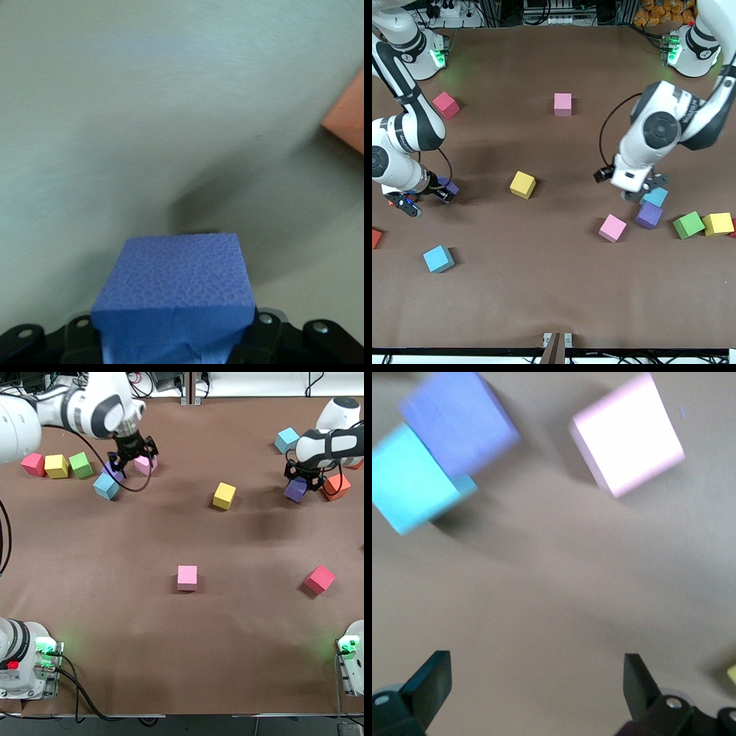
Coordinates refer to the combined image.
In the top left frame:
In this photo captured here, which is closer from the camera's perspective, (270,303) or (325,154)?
(325,154)

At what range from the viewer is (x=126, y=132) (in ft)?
0.574

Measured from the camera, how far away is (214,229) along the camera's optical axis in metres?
0.187

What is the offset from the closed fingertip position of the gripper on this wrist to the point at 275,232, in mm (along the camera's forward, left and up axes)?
(21, -60, 28)

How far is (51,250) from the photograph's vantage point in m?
0.199

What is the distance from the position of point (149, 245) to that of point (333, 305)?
14.2cm

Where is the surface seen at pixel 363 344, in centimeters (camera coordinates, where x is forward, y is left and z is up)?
(20.4, -13.3, -11.9)

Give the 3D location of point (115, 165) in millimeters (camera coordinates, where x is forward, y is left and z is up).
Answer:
(181, 40, 10)

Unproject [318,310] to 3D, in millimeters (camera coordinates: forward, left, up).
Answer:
(199, -96, -90)

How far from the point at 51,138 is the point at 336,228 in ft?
0.605

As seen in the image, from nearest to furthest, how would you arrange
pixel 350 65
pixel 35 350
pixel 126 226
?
pixel 35 350, pixel 350 65, pixel 126 226

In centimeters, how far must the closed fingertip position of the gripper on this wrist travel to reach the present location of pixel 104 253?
6.2

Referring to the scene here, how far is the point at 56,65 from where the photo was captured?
168mm

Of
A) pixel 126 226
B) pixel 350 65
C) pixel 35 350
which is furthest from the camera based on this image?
pixel 126 226

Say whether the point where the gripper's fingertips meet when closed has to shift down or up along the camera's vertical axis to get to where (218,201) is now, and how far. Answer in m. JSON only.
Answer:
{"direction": "up", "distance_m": 0.048}

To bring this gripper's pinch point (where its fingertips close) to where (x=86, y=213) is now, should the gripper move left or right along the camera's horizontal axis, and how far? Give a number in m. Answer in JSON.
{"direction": "left", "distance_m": 0.060}

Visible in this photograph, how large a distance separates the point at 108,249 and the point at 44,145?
76mm

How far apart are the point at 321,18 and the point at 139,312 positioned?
16.7 cm

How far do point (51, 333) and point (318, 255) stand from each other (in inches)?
6.22

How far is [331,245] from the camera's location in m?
0.185

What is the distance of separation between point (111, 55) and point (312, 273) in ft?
0.605

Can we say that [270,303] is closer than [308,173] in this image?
No

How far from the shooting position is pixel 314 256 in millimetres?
188

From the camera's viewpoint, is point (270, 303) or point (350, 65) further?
point (270, 303)

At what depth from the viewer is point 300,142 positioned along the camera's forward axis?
0.555ft

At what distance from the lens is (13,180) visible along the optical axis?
188mm

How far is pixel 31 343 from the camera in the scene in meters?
0.104
